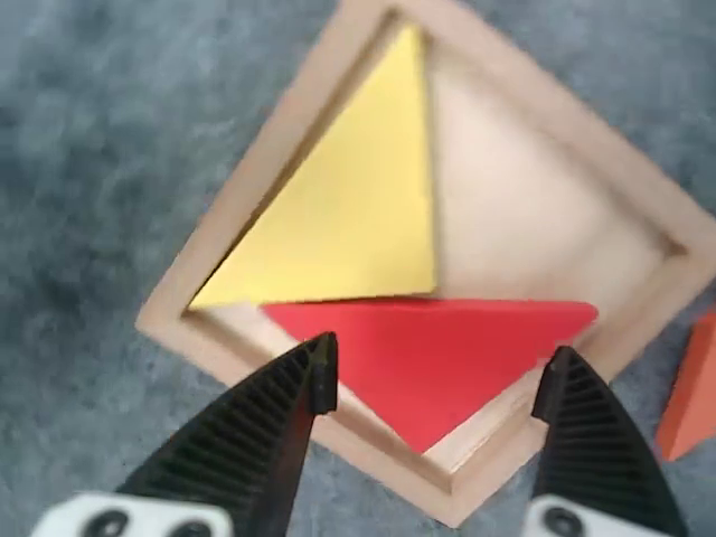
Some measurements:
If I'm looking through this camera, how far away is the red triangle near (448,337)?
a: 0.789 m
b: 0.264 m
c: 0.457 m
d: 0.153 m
d
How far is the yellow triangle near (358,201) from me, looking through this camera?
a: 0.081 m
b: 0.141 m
b
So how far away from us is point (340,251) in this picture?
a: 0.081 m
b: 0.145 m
b
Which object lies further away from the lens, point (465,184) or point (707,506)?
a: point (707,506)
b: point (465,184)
a
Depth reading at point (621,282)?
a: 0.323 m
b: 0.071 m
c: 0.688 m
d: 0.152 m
d
